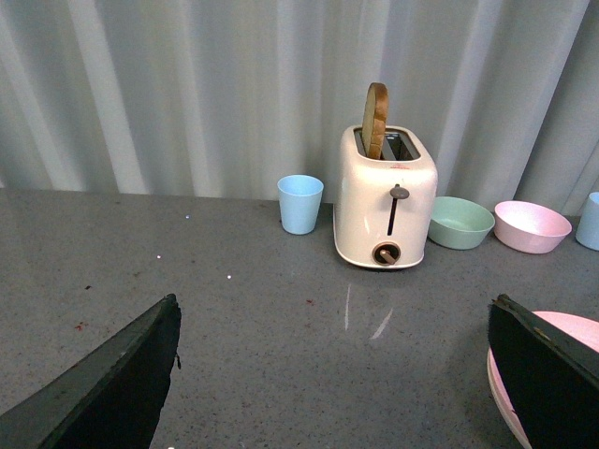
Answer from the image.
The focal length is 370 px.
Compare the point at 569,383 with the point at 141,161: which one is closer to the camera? The point at 569,383.
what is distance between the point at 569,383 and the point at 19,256 About 69.4 cm.
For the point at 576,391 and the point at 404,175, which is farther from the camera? The point at 404,175.
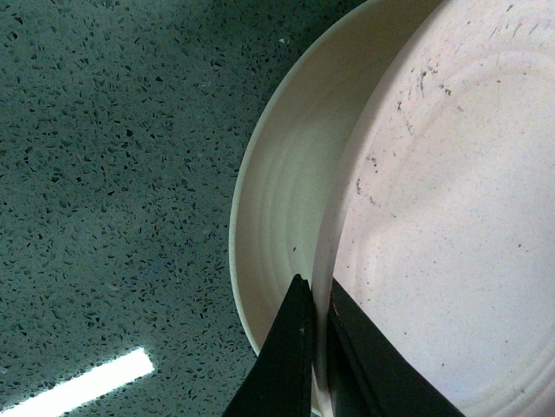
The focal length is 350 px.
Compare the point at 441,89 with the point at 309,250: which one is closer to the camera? The point at 441,89.
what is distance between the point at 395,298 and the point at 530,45 About 9.9 cm.
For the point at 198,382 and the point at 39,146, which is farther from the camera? The point at 198,382.
